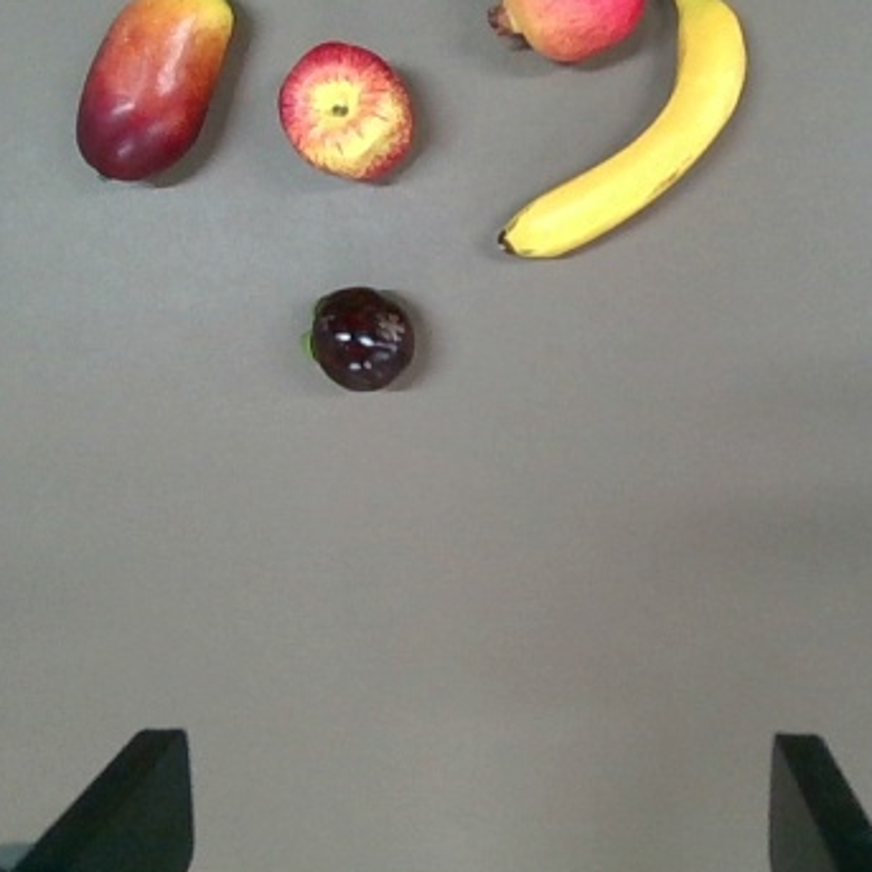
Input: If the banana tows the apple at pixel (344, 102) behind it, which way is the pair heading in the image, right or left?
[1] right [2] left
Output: 1
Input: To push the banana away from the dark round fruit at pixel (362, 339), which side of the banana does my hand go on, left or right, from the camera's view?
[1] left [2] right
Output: 1
